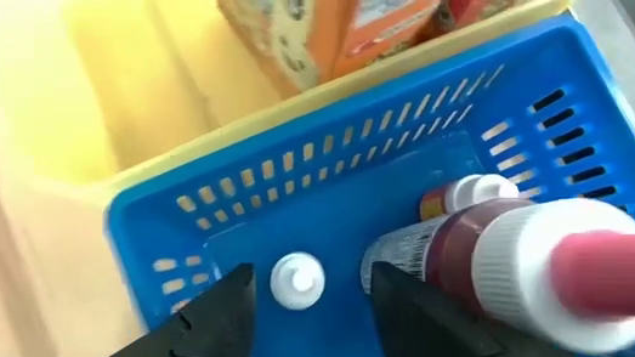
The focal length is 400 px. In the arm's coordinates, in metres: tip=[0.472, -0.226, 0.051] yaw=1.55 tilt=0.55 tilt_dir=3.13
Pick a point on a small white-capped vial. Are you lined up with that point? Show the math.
Small white-capped vial: at (298, 279)
Where the gripper would land: (319, 284)
Error right in the image ~ -0.006 m
Error up in the image ~ 0.001 m
Image right, in the arm's axes = (cos(yaw), sin(yaw)) = (cos(1.55), sin(1.55)) = (0.021, 1.000)
Image up, in the arm's axes = (-sin(yaw), cos(yaw)) = (-1.000, 0.021)
Move = error right * image right + error up * image up = -0.006 * (0.021, 1.000) + 0.001 * (-1.000, 0.021) = (-0.001, -0.006) m
Goal = tip + move = (0.472, -0.226) + (-0.001, -0.006) = (0.471, -0.232) m
Distance to move = sqrt((-0.001)**2 + (-0.006)**2) = 0.006 m
Lined up (within 0.02 m)? 0.006 < 0.02, so yes
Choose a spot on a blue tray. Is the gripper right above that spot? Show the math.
Blue tray: at (179, 207)
Where the gripper would land: (319, 284)
Error right in the image ~ -0.041 m
Error up in the image ~ 0.022 m
Image right, in the arm's axes = (cos(yaw), sin(yaw)) = (cos(1.55), sin(1.55)) = (0.021, 1.000)
Image up, in the arm's axes = (-sin(yaw), cos(yaw)) = (-1.000, 0.021)
Move = error right * image right + error up * image up = -0.041 * (0.021, 1.000) + 0.022 * (-1.000, 0.021) = (-0.023, -0.041) m
Goal = tip + move = (0.472, -0.226) + (-0.023, -0.041) = (0.449, -0.267) m
Distance to move = sqrt((-0.023)**2 + (-0.041)**2) = 0.047 m
Lined up (within 0.02 m)? 0.047 >= 0.02, so no
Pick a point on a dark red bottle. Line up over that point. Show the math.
Dark red bottle: at (529, 273)
Where the gripper would land: (319, 284)
Error right in the image ~ 0.032 m
Error up in the image ~ 0.001 m
Image right, in the arm's axes = (cos(yaw), sin(yaw)) = (cos(1.55), sin(1.55)) = (0.021, 1.000)
Image up, in the arm's axes = (-sin(yaw), cos(yaw)) = (-1.000, 0.021)
Move = error right * image right + error up * image up = 0.032 * (0.021, 1.000) + 0.001 * (-1.000, 0.021) = (0.000, 0.032) m
Goal = tip + move = (0.472, -0.226) + (0.000, 0.032) = (0.472, -0.194) m
Distance to move = sqrt(0.000**2 + 0.032**2) = 0.032 m
Lined up already (within 0.02 m)? 0.032 >= 0.02, so no
